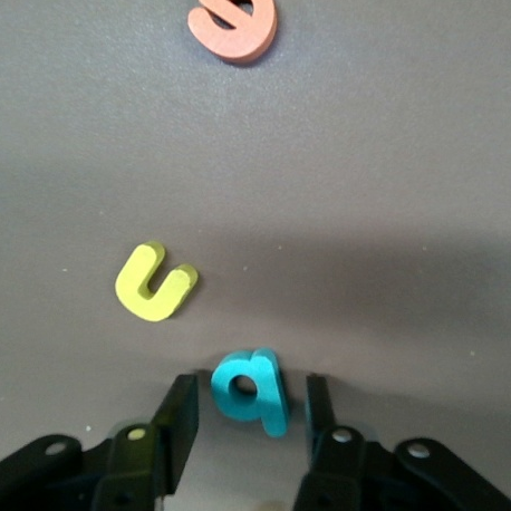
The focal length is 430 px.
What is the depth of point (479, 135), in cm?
13.9
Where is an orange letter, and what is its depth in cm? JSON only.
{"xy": [240, 42], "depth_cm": 13.3}
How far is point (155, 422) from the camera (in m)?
0.125
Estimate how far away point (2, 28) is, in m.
0.147
